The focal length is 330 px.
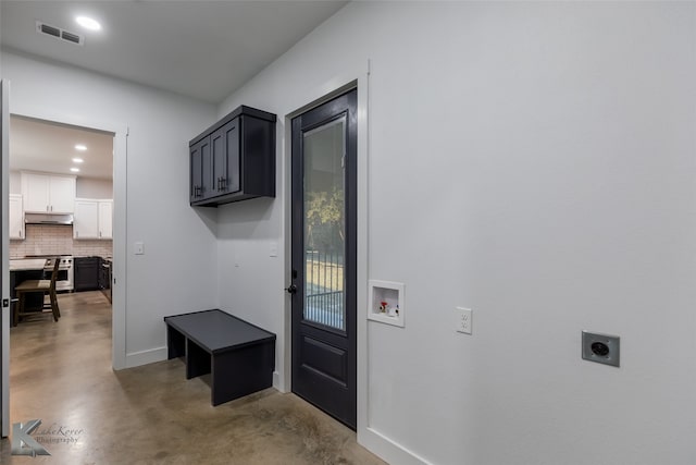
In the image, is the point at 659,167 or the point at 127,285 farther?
the point at 127,285

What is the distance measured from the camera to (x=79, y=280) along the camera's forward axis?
7.91 m

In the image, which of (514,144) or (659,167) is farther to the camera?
(514,144)

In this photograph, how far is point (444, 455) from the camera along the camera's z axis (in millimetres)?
1708

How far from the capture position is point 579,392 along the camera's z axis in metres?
1.28

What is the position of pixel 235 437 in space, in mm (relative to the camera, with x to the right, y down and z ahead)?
(-752, 1367, 2211)

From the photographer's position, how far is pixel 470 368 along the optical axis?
1.60 meters

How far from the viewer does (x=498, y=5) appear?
1.52 metres

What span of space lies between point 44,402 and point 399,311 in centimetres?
293

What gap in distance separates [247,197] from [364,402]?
205 cm

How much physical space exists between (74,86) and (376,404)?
3844 mm

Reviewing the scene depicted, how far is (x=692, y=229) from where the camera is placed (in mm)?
1060

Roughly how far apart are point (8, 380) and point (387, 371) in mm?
2532

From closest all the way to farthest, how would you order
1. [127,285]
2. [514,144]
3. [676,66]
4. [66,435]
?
[676,66] < [514,144] < [66,435] < [127,285]

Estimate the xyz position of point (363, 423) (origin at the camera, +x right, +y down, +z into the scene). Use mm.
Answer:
(100, 1213, 2107)

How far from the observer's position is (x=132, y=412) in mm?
2502

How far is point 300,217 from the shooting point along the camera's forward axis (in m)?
2.79

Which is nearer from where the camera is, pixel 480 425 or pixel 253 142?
pixel 480 425

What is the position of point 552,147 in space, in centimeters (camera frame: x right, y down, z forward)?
(84, -35, 135)

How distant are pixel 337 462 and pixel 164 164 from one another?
3.34 m

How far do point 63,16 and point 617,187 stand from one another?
3568 mm

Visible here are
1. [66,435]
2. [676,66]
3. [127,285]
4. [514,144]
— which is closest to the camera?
[676,66]

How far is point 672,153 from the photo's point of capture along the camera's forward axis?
1.09 metres
